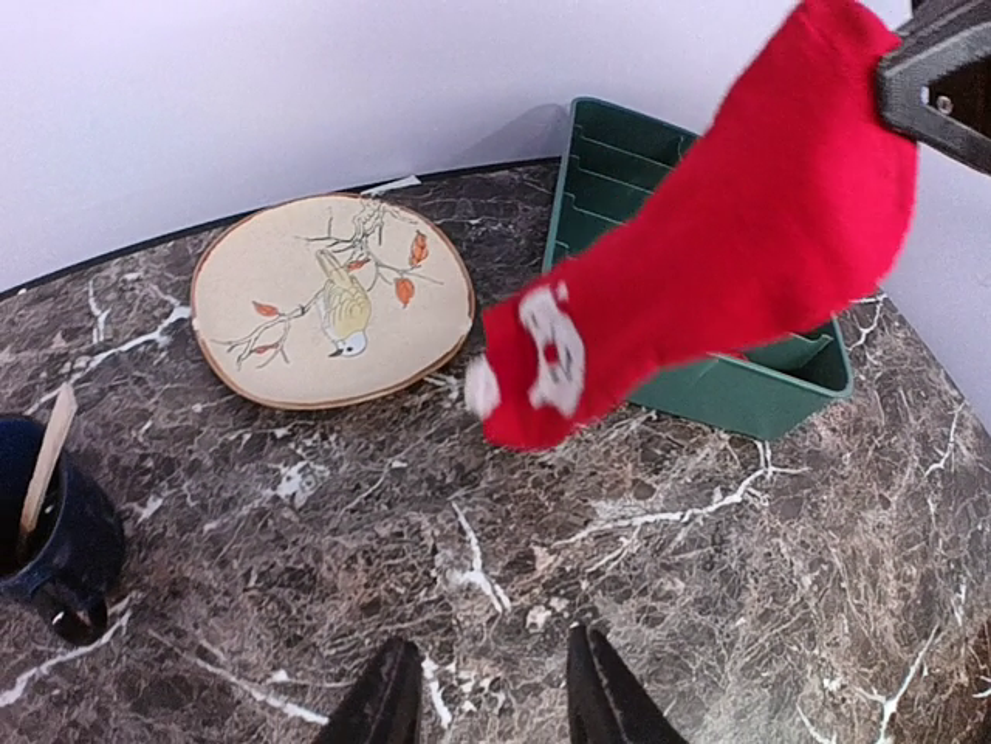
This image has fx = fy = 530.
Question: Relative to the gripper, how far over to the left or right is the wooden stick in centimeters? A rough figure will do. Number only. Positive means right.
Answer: -18

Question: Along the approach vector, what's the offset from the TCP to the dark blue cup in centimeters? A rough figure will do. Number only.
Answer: 7

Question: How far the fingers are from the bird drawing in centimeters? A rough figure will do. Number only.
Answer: 31

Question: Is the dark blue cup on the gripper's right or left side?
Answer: left

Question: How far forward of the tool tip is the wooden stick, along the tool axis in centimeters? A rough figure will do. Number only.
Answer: 9

